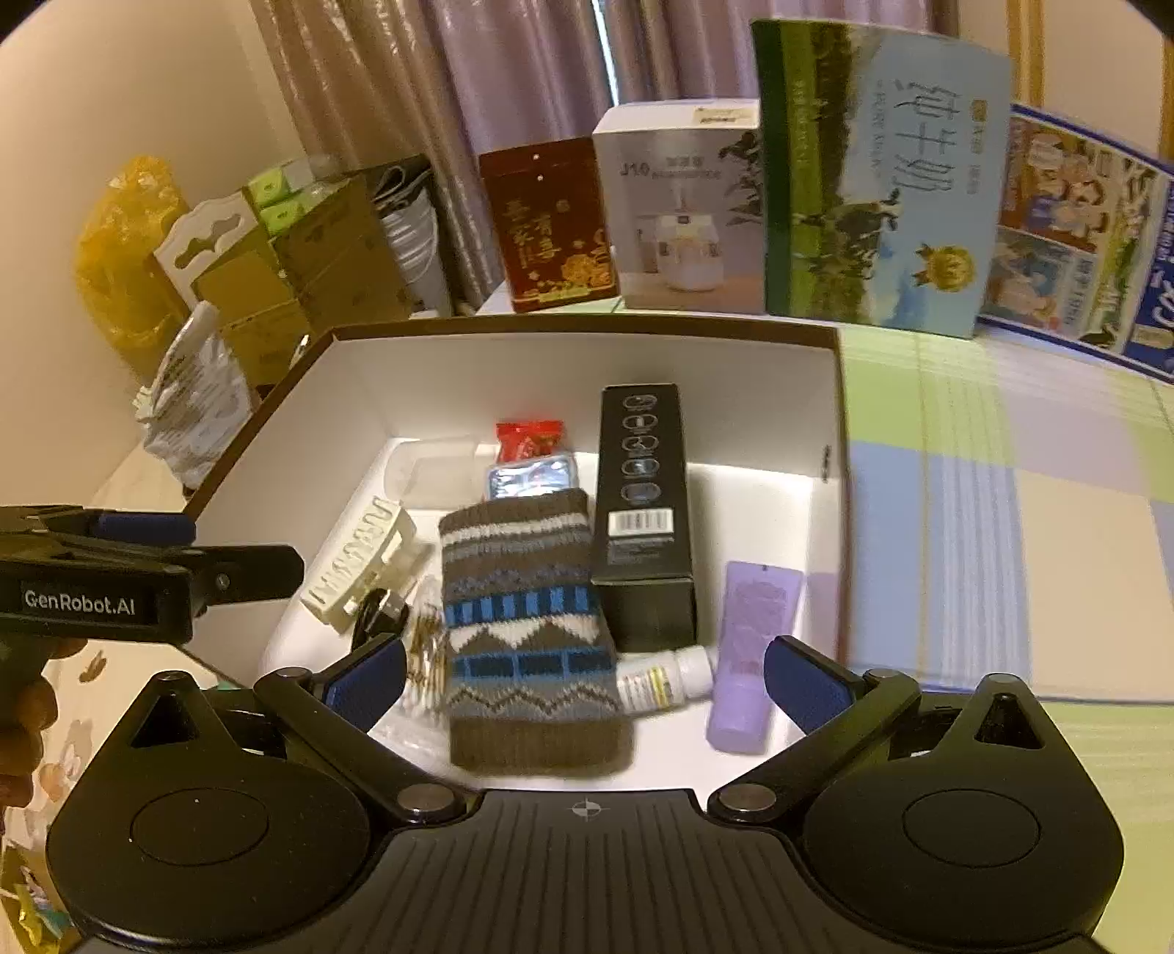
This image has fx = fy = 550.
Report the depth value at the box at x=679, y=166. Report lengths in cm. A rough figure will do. about 37 cm
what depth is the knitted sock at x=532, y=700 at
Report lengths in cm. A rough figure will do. about 25 cm
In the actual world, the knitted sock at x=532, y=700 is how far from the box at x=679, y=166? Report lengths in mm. about 396 mm
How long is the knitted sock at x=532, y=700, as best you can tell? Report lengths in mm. about 143 mm
